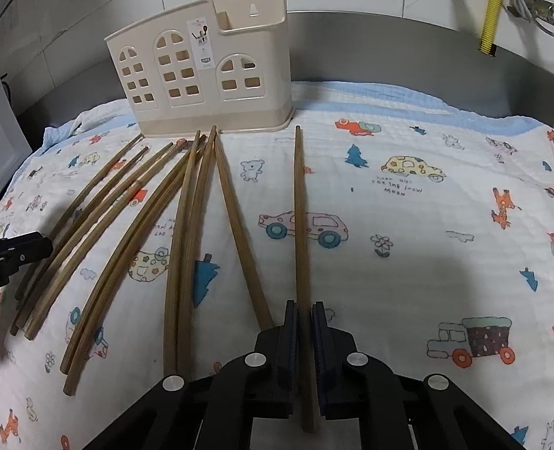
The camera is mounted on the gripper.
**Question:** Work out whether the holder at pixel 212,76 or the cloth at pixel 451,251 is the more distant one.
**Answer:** The holder.

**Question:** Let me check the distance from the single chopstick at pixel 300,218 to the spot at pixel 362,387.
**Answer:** 0.116 m.

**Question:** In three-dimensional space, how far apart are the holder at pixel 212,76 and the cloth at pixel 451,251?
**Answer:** 0.241 m.

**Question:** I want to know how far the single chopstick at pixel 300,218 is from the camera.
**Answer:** 0.166 m.

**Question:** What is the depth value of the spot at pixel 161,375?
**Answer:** 0.110 m.

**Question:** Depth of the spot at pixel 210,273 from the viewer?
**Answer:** 0.148 m.

